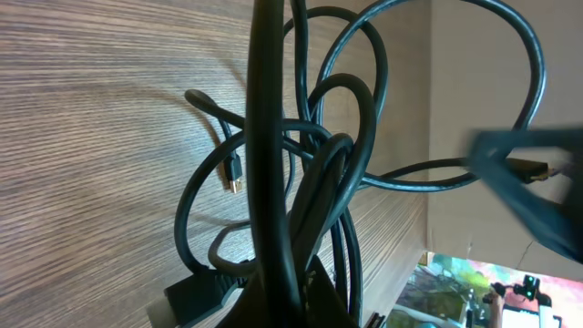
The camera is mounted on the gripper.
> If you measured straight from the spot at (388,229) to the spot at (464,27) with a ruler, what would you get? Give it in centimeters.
51.0 cm.
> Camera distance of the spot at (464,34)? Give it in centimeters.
69.3 cm.
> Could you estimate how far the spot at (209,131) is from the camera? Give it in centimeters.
23.7 cm.
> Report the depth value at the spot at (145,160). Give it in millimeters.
198 mm.
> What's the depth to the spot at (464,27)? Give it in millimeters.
690 mm.
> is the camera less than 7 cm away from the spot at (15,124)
No.
